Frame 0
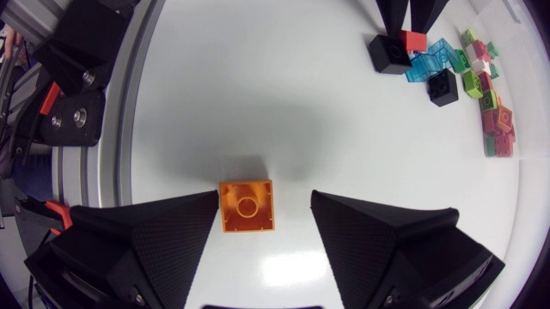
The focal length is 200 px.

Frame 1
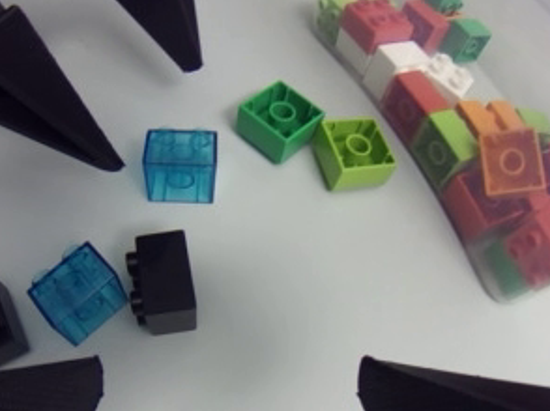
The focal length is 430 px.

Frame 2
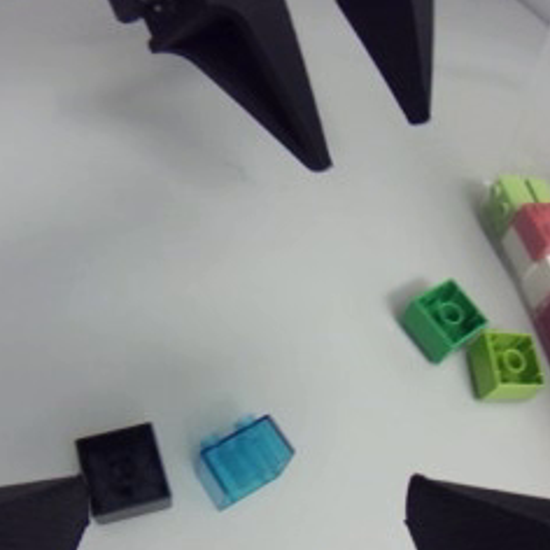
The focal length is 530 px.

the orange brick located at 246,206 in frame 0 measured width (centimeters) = 3
